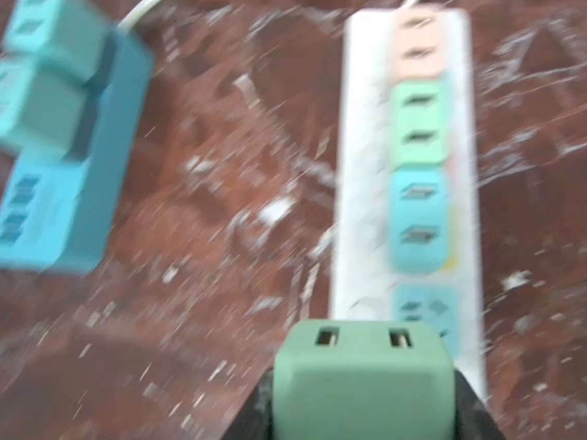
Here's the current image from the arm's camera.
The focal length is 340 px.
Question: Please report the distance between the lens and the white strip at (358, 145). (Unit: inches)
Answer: I'd say 8.1 in.

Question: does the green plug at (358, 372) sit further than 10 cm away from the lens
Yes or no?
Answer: No.

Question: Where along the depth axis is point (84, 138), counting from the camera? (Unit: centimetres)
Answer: Depth: 24.1 cm.

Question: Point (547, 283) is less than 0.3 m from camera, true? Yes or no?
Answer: Yes.

